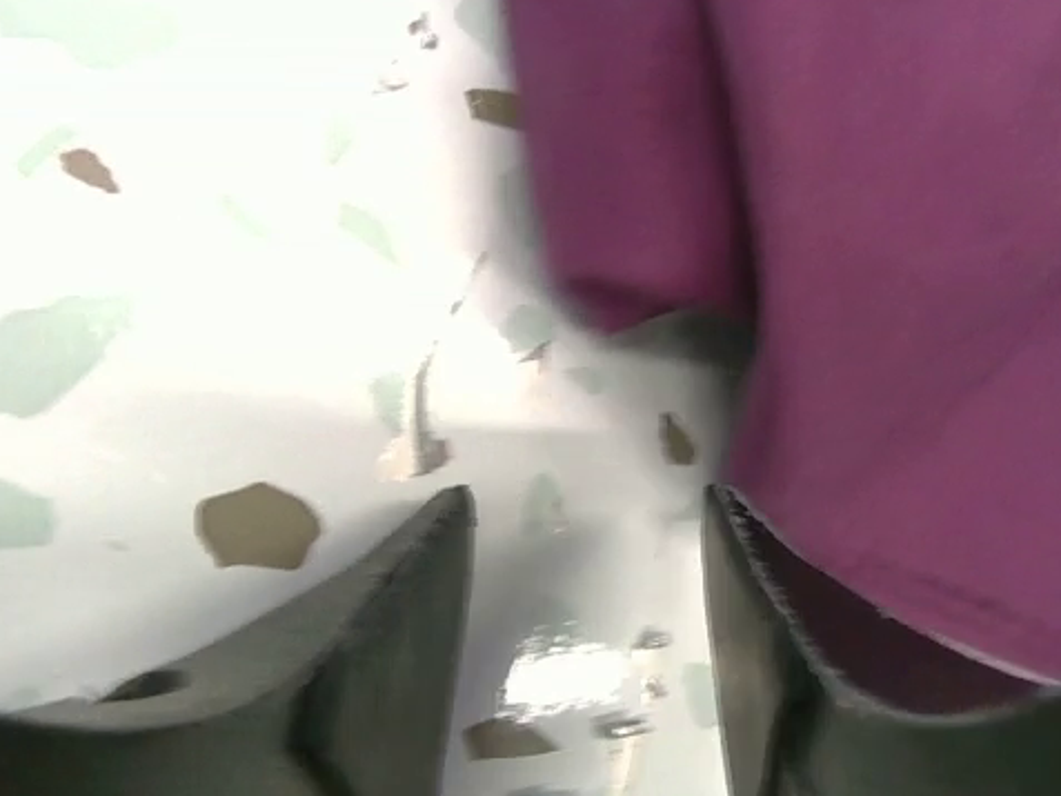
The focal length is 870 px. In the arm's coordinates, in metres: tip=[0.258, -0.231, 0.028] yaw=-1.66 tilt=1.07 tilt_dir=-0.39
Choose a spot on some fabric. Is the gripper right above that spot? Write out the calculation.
Fabric: pixel (897, 96)
Spot straight below the gripper: (540, 507)
Gap right in the image ≈ 0.040 m
Gap up in the image ≈ 0.069 m
Image right, in the arm's axes = (cos(yaw), sin(yaw)) = (cos(-1.66), sin(-1.66)) = (-0.089, -0.996)
Image up, in the arm's axes = (-sin(yaw), cos(yaw)) = (0.996, -0.089)
Move = gap right * image right + gap up * image up = 0.040 * (-0.089, -0.996) + 0.069 * (0.996, -0.089) = (0.065, -0.046) m
New position = tip + move = (0.258, -0.231) + (0.065, -0.046) = (0.323, -0.277) m
Length of the move = sqrt(0.065^2 + (-0.046)^2) = 0.080 m
Lined up (within 0.02 m)? 0.080 >= 0.02, so no
